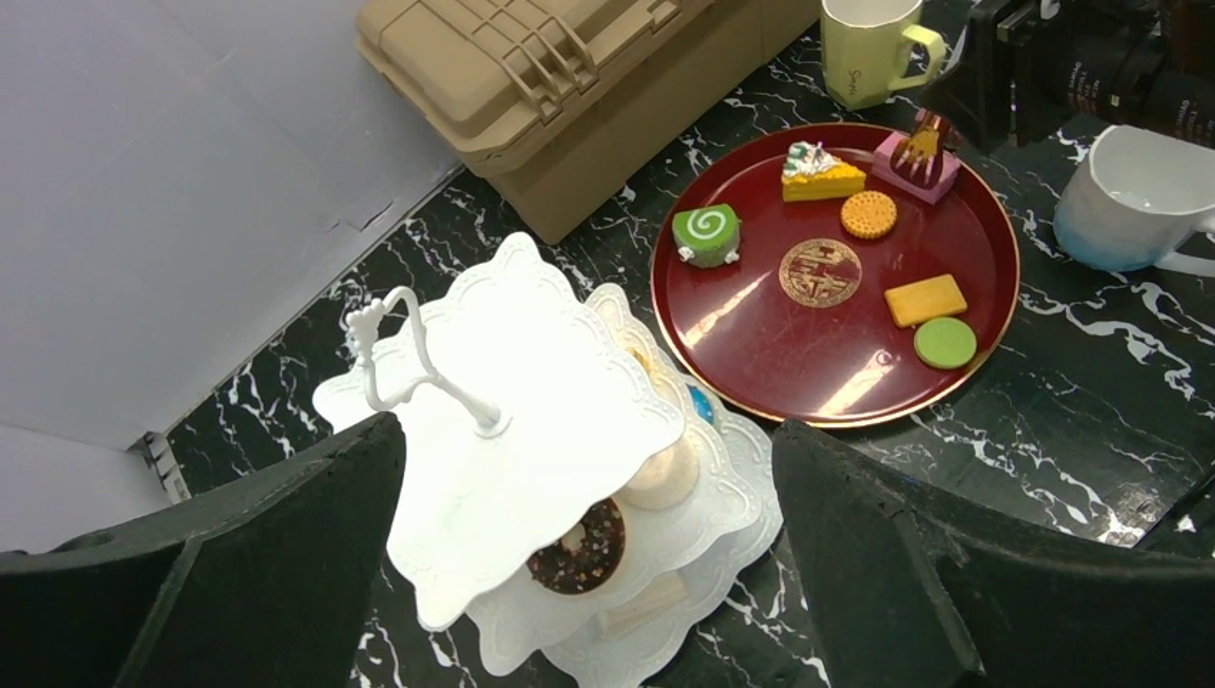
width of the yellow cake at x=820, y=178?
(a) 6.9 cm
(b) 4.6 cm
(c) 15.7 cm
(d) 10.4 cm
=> b
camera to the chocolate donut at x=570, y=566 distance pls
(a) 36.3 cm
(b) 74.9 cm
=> a
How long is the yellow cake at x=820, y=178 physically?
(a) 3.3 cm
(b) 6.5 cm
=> b
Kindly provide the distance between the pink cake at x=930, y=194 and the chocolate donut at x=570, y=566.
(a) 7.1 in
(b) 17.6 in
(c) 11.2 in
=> b
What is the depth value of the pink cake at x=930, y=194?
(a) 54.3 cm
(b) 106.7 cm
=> a
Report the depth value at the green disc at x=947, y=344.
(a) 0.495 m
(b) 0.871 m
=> a
